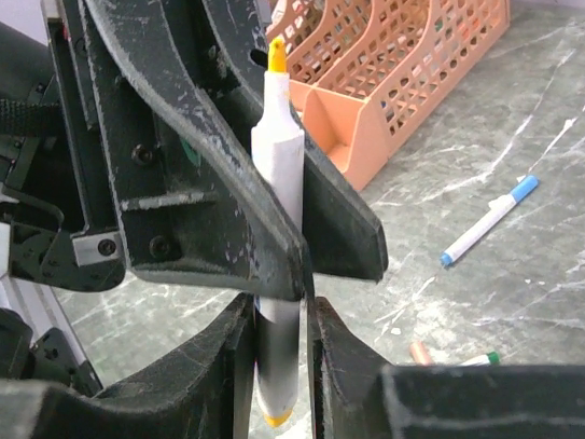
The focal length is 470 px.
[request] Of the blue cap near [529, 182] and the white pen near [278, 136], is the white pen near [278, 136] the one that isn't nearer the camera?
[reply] no
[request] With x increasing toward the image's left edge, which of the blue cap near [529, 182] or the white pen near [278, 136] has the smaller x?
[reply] the blue cap
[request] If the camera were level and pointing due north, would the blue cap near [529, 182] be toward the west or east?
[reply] east
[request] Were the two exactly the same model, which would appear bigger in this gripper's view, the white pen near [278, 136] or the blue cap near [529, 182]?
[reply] the white pen
